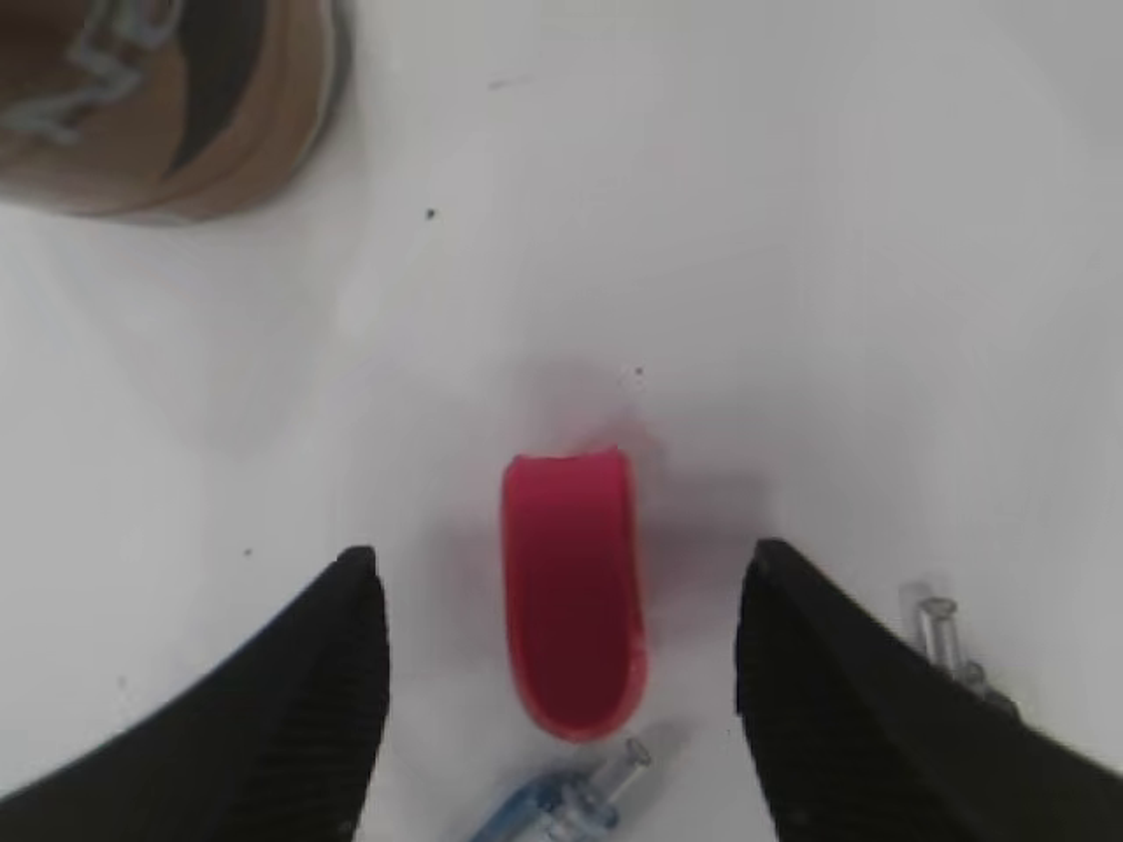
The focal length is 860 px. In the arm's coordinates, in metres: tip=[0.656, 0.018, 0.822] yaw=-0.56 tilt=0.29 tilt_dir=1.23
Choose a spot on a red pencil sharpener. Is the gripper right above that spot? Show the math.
Red pencil sharpener: pixel (574, 613)
Going straight down, the gripper lands at: (556, 568)
Gap right in the image ≈ 0.002 m
Gap up in the image ≈ -0.006 m
Image right, in the arm's axes = (cos(yaw), sin(yaw)) = (cos(-0.56), sin(-0.56)) = (0.847, -0.531)
Image up, in the arm's axes = (-sin(yaw), cos(yaw)) = (0.531, 0.847)
Move = gap right * image right + gap up * image up = 0.002 * (0.847, -0.531) + (-0.006) * (0.531, 0.847) = (-0.001, -0.006) m
Goal = tip + move = (0.656, 0.018) + (-0.001, -0.006) = (0.655, 0.012) m
Length of the move = sqrt((-0.001)^2 + (-0.006)^2) = 0.006 m
Lined up (within 0.02 m)? 0.006 < 0.02, so yes
